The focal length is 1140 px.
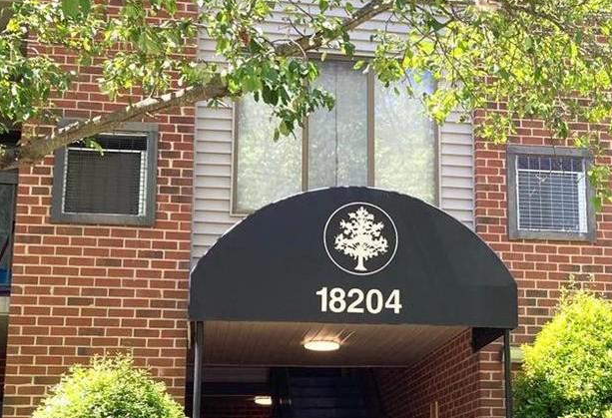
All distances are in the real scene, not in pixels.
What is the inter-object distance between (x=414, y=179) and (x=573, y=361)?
8.21 feet

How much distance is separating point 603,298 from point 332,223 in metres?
3.22

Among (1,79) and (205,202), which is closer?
(1,79)

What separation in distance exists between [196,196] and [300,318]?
2.22 metres

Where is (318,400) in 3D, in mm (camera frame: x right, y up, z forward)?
(166, -2421, 14496)

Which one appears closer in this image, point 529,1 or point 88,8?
point 88,8

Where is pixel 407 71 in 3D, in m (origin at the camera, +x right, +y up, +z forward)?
(0.98, 1.33, 10.98)

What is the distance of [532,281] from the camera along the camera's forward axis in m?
10.7

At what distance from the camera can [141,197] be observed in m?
10.3

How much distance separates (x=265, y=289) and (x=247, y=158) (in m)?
2.28

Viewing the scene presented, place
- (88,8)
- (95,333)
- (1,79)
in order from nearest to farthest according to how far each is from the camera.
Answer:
(88,8)
(1,79)
(95,333)

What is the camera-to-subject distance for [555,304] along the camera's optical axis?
34.8 feet

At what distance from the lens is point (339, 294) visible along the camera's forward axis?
887 cm

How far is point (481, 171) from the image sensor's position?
428 inches

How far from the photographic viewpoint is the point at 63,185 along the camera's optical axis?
33.5 feet

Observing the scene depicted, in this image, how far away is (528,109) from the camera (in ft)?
30.8

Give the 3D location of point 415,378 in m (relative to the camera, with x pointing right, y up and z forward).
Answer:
(1.19, -1.83, 12.33)

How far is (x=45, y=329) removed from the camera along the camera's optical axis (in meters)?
9.92

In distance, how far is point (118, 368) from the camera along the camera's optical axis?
30.4 feet

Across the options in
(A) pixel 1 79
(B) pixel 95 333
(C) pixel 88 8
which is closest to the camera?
(C) pixel 88 8

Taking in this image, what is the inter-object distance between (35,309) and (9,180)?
1.46m

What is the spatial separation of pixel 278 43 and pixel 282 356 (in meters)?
3.17

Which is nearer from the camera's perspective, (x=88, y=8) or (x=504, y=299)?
(x=88, y=8)
